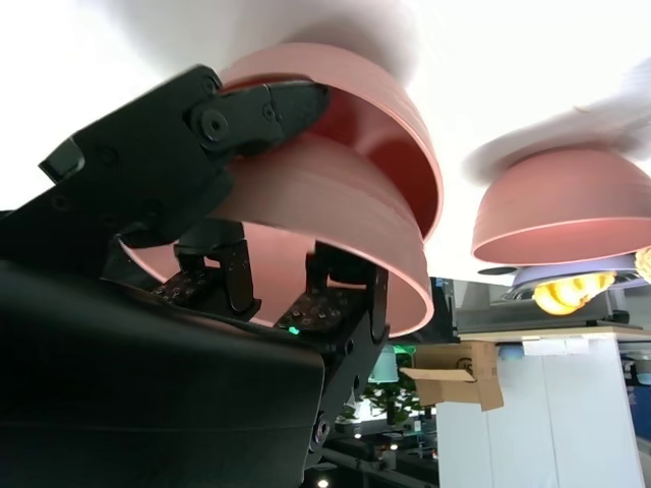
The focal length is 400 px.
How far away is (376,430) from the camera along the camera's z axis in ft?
15.50

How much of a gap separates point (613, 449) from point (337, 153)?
2.04m

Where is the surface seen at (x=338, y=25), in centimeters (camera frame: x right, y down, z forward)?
(0.4, -8.1, 14.7)

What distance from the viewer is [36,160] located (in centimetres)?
25.4

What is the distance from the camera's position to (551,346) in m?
1.68

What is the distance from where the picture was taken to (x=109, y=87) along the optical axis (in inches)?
7.15

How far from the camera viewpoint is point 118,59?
0.16 m

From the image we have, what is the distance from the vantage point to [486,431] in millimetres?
2003

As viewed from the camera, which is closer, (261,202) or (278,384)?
(278,384)

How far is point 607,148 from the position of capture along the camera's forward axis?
9.57 inches

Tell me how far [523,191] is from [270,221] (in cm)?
17.4

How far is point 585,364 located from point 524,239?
1760 millimetres

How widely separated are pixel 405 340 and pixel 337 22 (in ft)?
2.90

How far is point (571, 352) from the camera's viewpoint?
64.63 inches

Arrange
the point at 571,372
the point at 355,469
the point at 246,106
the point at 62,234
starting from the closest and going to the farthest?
the point at 62,234 → the point at 246,106 → the point at 571,372 → the point at 355,469

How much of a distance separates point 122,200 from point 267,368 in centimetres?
4.5

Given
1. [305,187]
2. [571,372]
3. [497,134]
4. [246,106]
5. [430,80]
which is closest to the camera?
[246,106]

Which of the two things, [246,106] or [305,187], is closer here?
[246,106]

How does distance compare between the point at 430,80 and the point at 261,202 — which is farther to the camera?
the point at 430,80

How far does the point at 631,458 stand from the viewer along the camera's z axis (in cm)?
155.1

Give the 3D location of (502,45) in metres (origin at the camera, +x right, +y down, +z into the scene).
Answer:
(0.069, -0.079, 0.157)

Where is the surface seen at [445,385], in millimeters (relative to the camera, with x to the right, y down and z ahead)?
(568, 679, 1946)

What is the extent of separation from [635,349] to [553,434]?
0.51 metres
